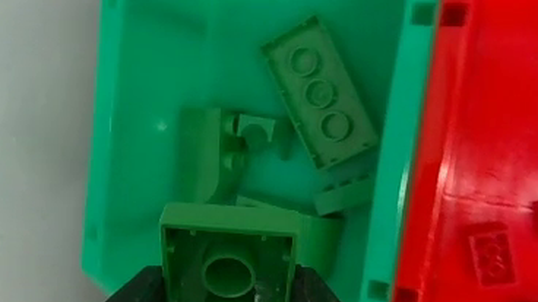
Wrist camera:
To reach the green lego seen at column 335, row 127, which way would the attached green brick seen at column 211, row 164 need to slide across the image, right or left?
A. right
B. left
A
Does the green lego seen at column 335, row 127 come in wider than 1 cm?
A. Yes
B. No
A
